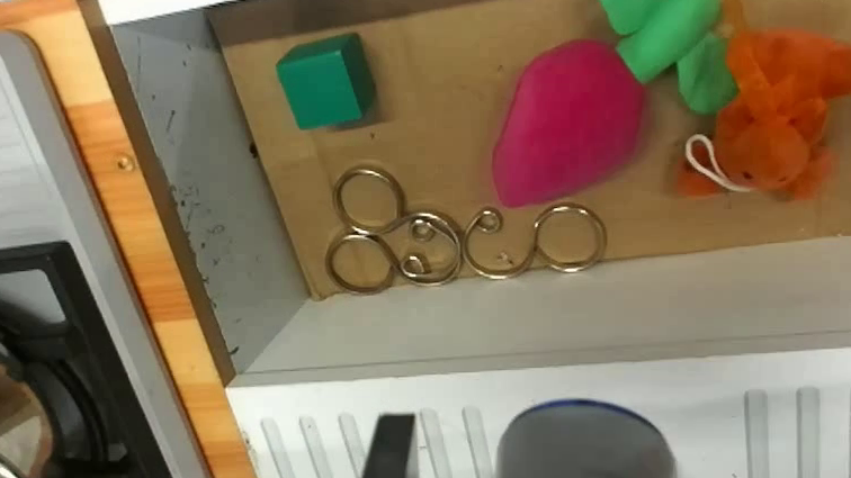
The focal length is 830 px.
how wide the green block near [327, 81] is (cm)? 4.0 centimeters
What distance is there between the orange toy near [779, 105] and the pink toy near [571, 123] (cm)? 8.1 centimeters
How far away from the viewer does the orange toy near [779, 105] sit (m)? 0.320 meters
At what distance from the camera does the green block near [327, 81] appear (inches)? 14.1 inches
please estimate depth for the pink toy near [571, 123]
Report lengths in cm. 33.6 centimeters
